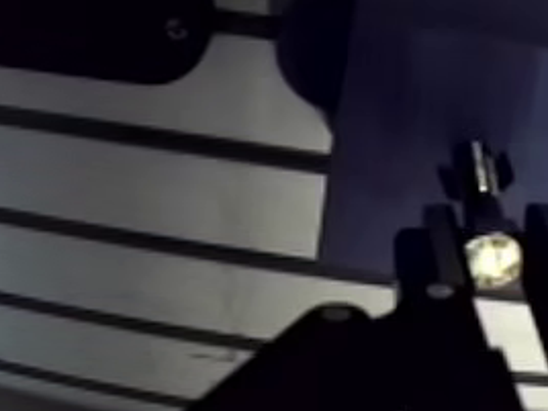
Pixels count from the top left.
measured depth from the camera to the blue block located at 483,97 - 18 cm
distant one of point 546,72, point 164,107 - Point 164,107
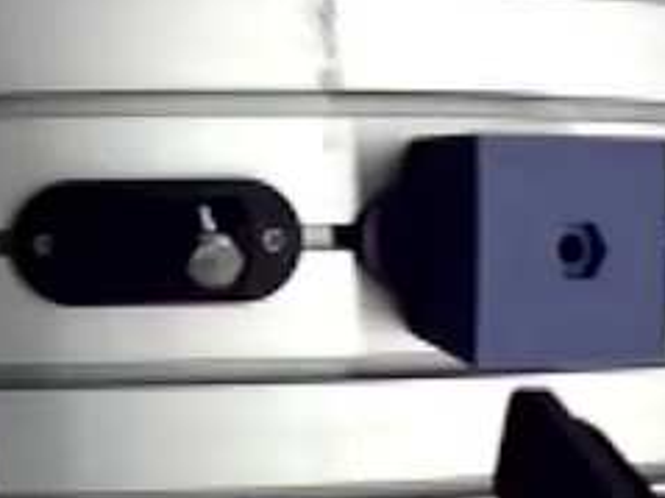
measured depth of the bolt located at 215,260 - 34 cm
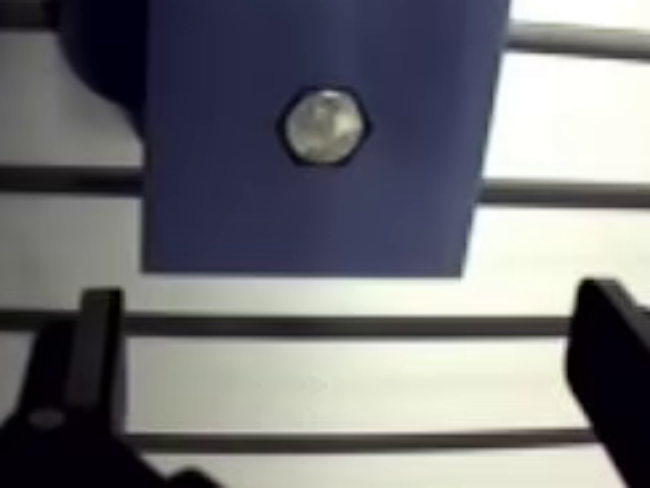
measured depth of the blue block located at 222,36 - 20 cm
